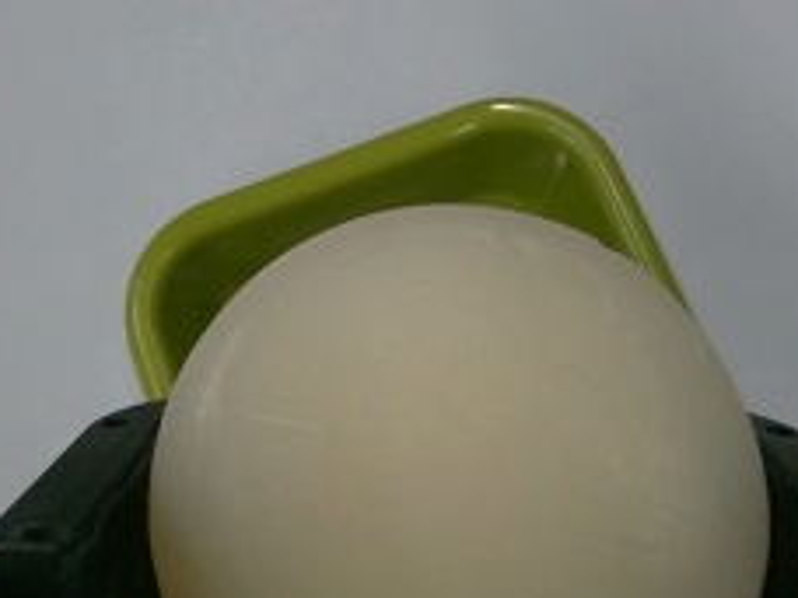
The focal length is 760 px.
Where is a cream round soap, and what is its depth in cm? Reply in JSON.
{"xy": [460, 498], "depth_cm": 7.2}
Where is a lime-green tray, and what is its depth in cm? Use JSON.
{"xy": [505, 155], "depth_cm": 14.1}
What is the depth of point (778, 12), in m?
0.176
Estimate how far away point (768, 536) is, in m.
0.079
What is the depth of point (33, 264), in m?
0.176
